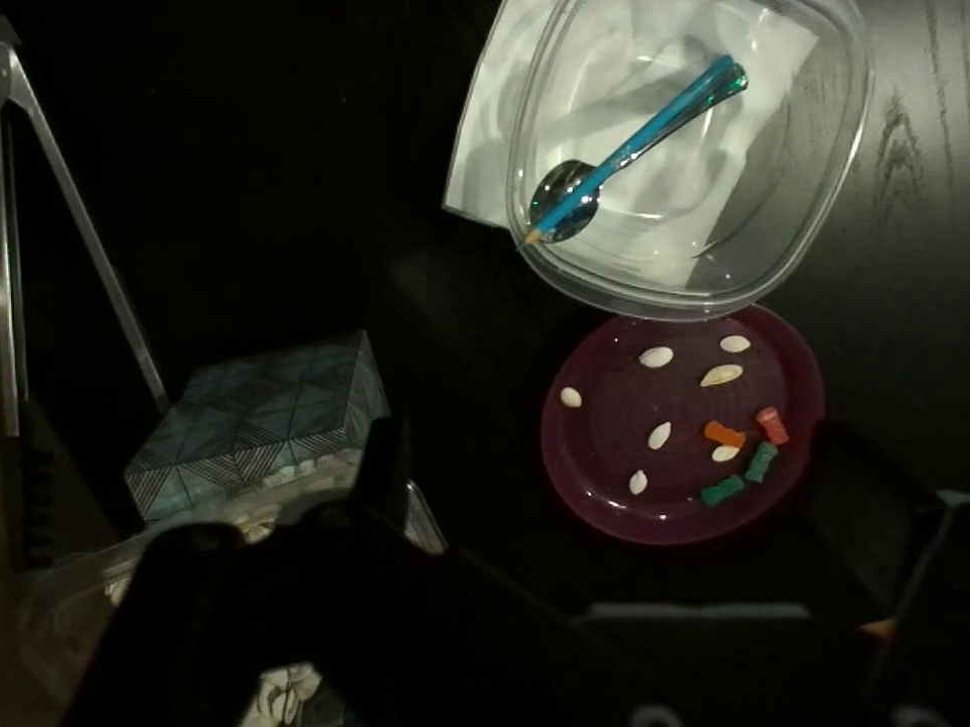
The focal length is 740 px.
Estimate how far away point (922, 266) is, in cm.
46.8
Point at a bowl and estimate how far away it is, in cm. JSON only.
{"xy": [694, 240], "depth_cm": 45.1}
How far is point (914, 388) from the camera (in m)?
0.50
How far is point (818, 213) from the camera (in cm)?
36.1
